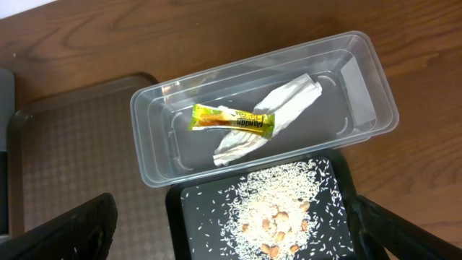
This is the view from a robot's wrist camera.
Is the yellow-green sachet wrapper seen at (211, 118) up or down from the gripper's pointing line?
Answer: Down
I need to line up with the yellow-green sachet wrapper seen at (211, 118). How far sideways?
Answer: Left 3.0 centimeters
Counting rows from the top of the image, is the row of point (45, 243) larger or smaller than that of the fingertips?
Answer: Larger
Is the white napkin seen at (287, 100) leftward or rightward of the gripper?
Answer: Right
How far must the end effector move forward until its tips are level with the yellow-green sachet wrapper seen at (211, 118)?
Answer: Roughly 27.3 centimeters
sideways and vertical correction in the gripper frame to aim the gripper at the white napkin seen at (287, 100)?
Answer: Right 8.9 centimeters / down 4.0 centimeters
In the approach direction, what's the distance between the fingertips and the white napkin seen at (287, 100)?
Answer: Roughly 27.8 centimeters
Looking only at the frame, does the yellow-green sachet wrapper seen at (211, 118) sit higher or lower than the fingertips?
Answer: Higher
